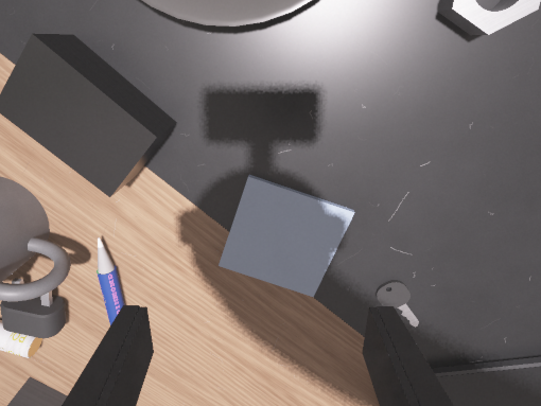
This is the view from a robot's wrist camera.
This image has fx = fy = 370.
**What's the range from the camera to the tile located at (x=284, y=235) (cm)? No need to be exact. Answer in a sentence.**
The scene depth at the tile located at (x=284, y=235) is 25 cm.

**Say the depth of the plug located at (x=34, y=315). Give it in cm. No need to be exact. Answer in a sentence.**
The z-distance from the camera to the plug located at (x=34, y=315) is 27 cm.

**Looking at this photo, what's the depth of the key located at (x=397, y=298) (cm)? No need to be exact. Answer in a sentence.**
The key located at (x=397, y=298) has a depth from the camera of 27 cm.

